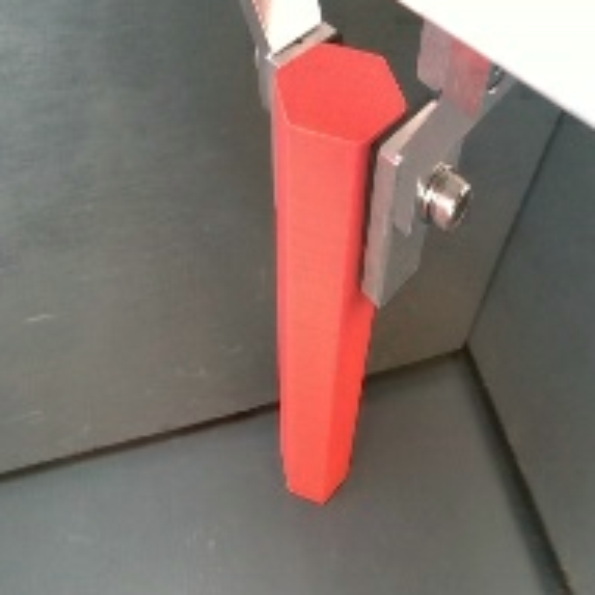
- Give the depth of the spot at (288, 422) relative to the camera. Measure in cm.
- 19.3 cm.
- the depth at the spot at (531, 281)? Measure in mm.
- 241 mm.
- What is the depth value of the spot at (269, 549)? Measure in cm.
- 21.3 cm.
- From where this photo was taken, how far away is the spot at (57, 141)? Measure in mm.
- 215 mm.
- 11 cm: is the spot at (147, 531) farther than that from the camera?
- Yes.
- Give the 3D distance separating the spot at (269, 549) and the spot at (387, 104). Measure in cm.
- 15.5 cm.
